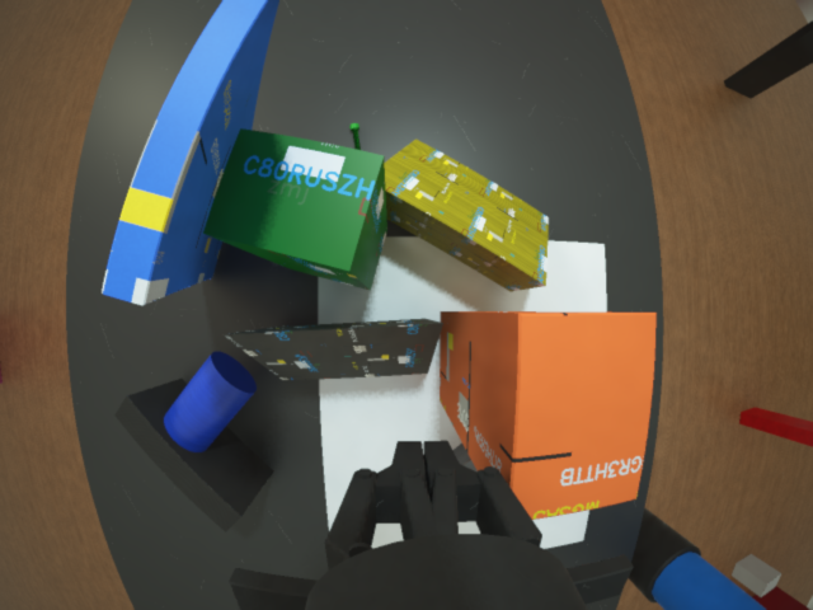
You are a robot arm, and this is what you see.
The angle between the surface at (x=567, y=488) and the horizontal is 0°.
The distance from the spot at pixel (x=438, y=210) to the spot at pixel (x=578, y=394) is 15.6 centimeters.
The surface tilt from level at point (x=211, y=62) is 24°.
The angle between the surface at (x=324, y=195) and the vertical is 90°.
